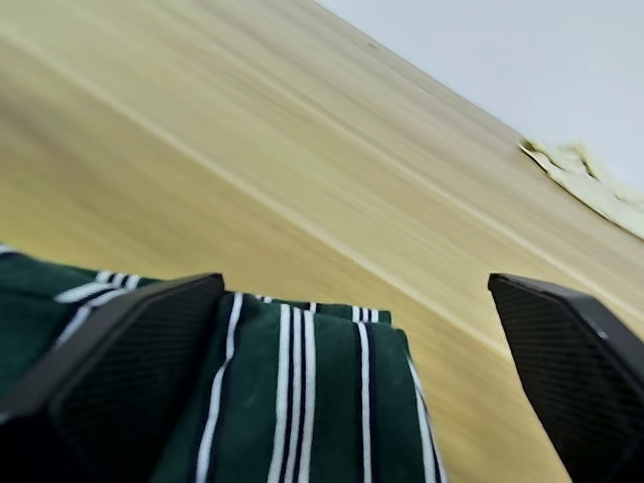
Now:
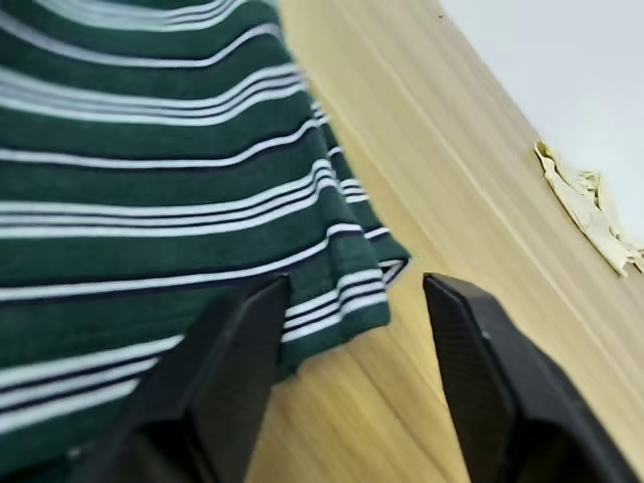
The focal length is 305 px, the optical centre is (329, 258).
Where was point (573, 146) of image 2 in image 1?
[569, 103]
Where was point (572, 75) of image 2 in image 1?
[550, 35]
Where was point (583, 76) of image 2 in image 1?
[562, 33]
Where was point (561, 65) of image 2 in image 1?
[537, 28]
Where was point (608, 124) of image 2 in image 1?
[599, 72]
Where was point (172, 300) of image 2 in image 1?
moved
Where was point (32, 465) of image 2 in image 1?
out of view
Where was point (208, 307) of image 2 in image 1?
on the gripper
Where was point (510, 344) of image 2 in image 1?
on the gripper
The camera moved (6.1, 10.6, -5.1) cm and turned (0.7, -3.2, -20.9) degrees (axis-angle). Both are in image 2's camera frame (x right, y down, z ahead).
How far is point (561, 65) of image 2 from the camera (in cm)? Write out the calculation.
Match in image 1: (537, 28)
Lens distortion: small
With the camera's turn undone = (537, 28) rotated by (-0.7, 3.2, 20.9) degrees = (633, 119)
Shift in x = 633 - 561 = 72 px
Pixels from centre = 633 - 329 = 304 px
Depth = (focal length * move right - pixels from centre * move ahead) / shift = (305 * 6.1 - 304 * (-5.1)) / 72 = (1860.5 - (-1550.4)) / 72 = 3410.9 / 72 = 47.4 cm
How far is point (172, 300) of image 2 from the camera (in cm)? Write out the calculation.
Match in image 1: it moved, so can't triangulate
Depth by eye: about 9.1 cm
